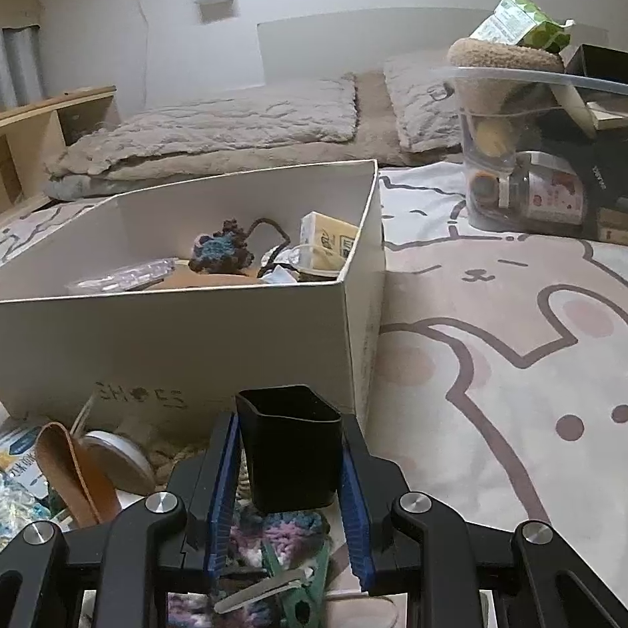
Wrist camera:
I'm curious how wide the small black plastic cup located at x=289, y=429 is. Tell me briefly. Looks like 2.6 centimetres.
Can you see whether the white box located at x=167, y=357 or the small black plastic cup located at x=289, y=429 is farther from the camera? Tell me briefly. the white box
